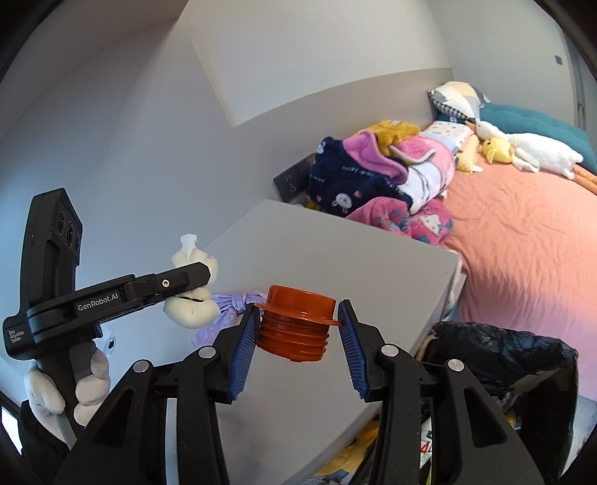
Question: From the camera's viewpoint, is the surface at [315, 202] closer in than the orange ribbed cap at [296, 322]?
1) Yes 2) No
Answer: 2) No

Question: The surface at [115, 157] is less than 20 centimetres from camera, true?
1) No 2) Yes
Answer: 1) No

Question: What distance is the surface at [246, 181] from the camera at?
1) 96 centimetres 2) 56 centimetres
Answer: 2) 56 centimetres

Question: Which of the surface at [177, 121] and the surface at [180, 353] is at the front, depth-wise?
1) the surface at [177, 121] 2) the surface at [180, 353]
Answer: 2) the surface at [180, 353]

Question: Is the surface at [411, 184] at a shallower depth than the surface at [459, 148]?
1) No 2) Yes
Answer: 2) Yes

Question: Find the real distance, not the image one, between the orange ribbed cap at [296, 322] and the surface at [115, 157].
1) 33 centimetres 2) 50 centimetres
Answer: 2) 50 centimetres

